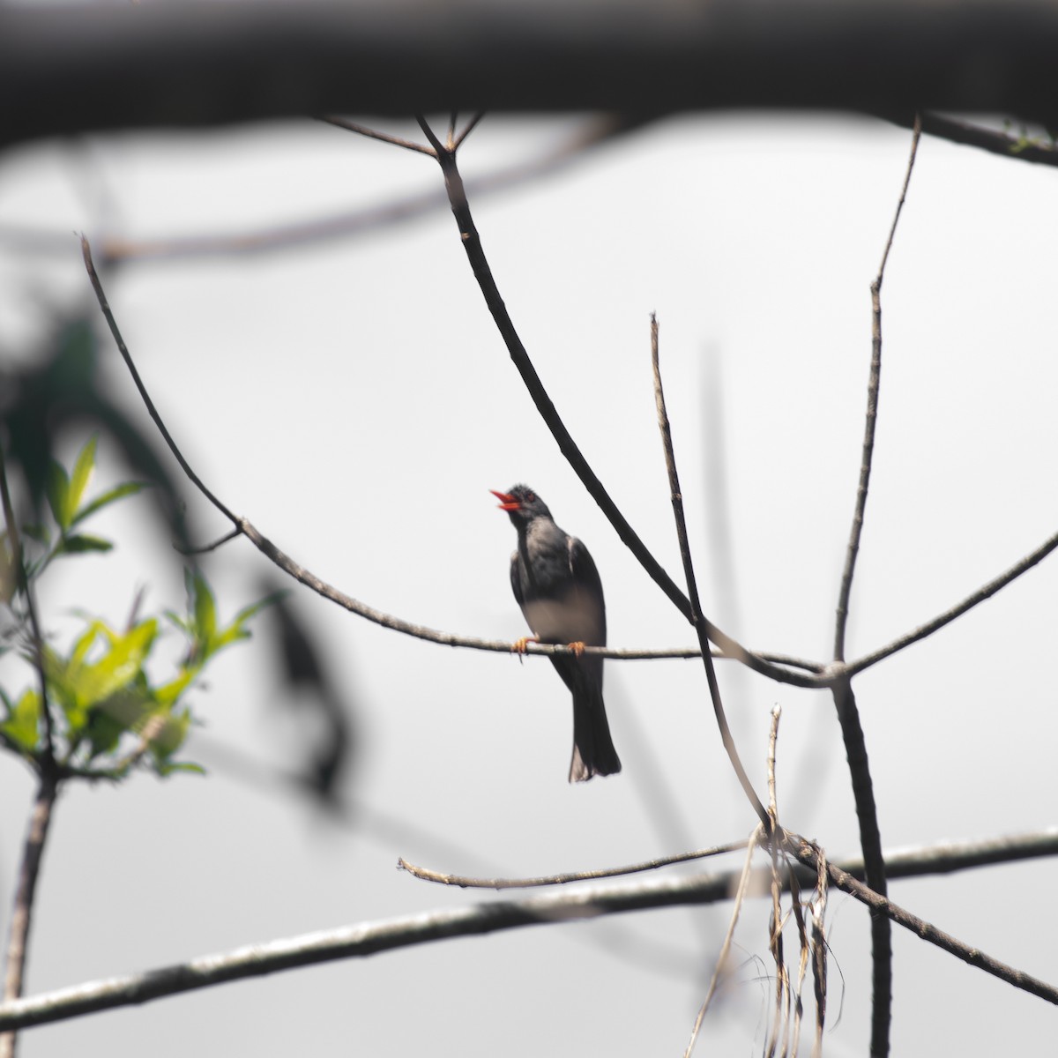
In reality, the thin twig at (324, 586) is 1 cm wide.
Physically, out of the forked twig at (557, 424) and the thin twig at (324, 586), the larger is the thin twig.
A straight line from the thin twig at (324, 586) to the forked twig at (557, 424) would be 29 cm long.
The camera depth at the forked twig at (557, 424) is 136 cm.
